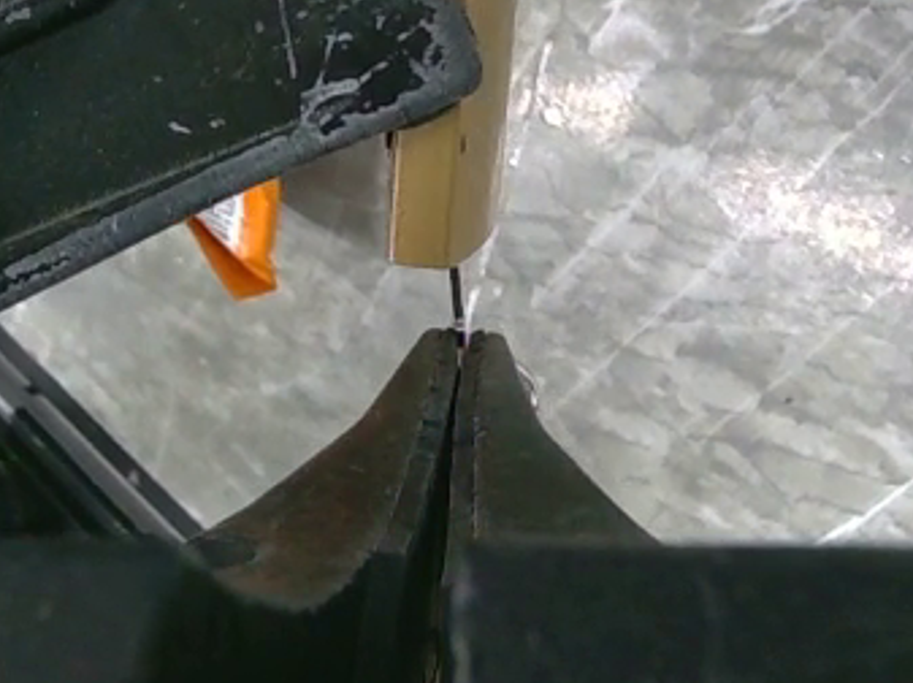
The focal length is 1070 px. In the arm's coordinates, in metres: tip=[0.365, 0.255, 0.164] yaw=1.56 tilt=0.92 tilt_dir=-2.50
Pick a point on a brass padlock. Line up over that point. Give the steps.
Brass padlock: pixel (448, 158)
Spot straight below the gripper: (866, 205)
Error right in the image: about 0.018 m, ignoring height (the point only appears left of the landing spot because of the viewpoint)
Error up in the image: about 0.031 m
Image right, in the arm's axes = (cos(yaw), sin(yaw)) = (cos(1.56), sin(1.56)) = (0.011, 1.000)
Image up, in the arm's axes = (-sin(yaw), cos(yaw)) = (-1.000, 0.011)
Move = error right * image right + error up * image up = 0.018 * (0.011, 1.000) + 0.031 * (-1.000, 0.011) = (-0.031, 0.018) m
New position = tip + move = (0.365, 0.255) + (-0.031, 0.018) = (0.334, 0.273) m
Length of the move = sqrt((-0.031)^2 + 0.018^2) = 0.036 m
Lined up to begin with (within 0.02 m)? 0.036 >= 0.02, so no
